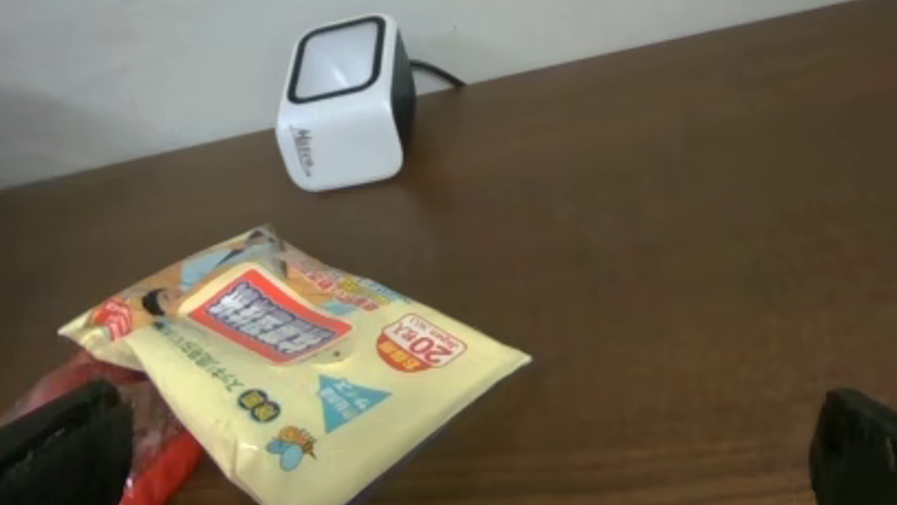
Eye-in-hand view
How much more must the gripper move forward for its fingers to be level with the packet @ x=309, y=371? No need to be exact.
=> 167 mm
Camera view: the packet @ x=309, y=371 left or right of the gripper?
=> left
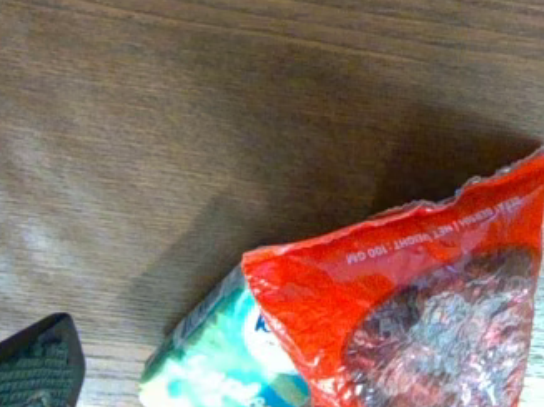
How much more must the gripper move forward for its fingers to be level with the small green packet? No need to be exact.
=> 69 mm
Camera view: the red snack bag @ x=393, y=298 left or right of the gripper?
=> right
